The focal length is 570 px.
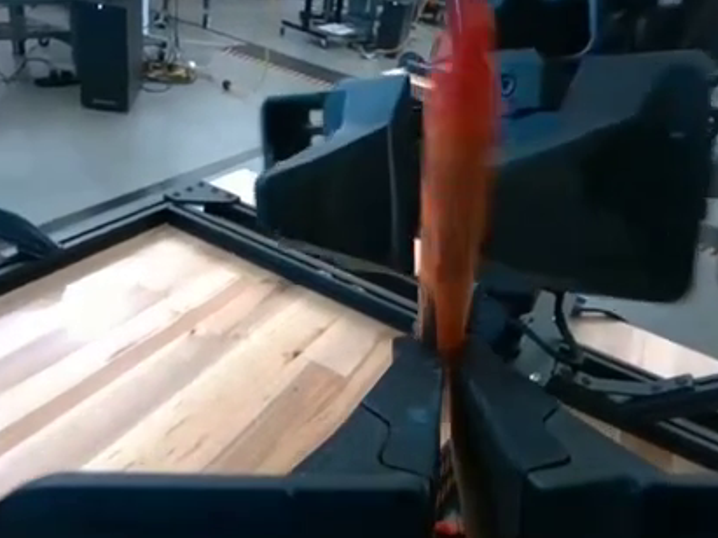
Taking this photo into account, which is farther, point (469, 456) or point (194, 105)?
point (194, 105)

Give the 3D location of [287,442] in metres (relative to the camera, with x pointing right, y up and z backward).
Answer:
(-0.050, -0.122, -0.401)

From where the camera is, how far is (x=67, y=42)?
11.844 feet

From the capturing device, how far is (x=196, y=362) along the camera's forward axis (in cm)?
45.4

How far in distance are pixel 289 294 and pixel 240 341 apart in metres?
0.09

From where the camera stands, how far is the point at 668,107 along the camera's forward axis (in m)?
0.12

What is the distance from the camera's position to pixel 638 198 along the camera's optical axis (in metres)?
0.12

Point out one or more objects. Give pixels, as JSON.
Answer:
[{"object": "orange crayon", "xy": [455, 140]}]

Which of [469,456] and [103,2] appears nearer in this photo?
[469,456]

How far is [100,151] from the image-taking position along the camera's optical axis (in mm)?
2838

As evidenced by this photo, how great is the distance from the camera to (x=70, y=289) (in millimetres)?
503

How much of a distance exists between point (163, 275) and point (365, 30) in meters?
5.71

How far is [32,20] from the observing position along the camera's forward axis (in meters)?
3.66

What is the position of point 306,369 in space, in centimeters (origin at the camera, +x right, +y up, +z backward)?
(-4.2, -8.2, -46.9)

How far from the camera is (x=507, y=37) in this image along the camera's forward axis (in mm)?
175

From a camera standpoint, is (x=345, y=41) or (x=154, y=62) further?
(x=345, y=41)

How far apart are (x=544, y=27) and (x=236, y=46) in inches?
206.89

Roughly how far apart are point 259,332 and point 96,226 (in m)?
0.21
